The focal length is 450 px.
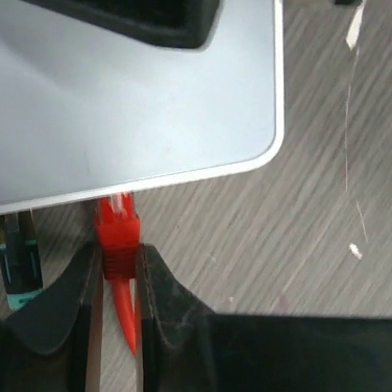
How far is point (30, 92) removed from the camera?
4.39 inches

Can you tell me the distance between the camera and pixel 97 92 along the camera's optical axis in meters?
0.116

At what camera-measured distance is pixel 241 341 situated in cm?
3.4

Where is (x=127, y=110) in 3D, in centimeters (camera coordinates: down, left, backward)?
(-2.3, 1.9, -12.0)

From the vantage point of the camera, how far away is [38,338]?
6.9cm

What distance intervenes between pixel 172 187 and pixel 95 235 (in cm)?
3.1

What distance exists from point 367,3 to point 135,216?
4.18 inches

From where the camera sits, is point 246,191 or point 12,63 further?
point 246,191

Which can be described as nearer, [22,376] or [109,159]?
[22,376]

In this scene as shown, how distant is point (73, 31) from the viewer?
0.358 ft

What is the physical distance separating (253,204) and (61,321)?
0.103m

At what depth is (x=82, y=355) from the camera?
0.243 feet

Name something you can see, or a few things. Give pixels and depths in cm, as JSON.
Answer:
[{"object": "teal plug", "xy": [18, 255], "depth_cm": 13.3}, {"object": "red plug", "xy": [116, 227], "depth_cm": 13.6}]

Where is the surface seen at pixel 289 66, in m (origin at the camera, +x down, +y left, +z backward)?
(-0.044, -0.030, -0.157)

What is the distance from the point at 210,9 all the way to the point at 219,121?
61 millimetres

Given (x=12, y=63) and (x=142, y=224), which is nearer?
(x=12, y=63)

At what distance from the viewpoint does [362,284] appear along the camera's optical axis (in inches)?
7.77

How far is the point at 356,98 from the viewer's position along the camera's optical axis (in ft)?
0.559
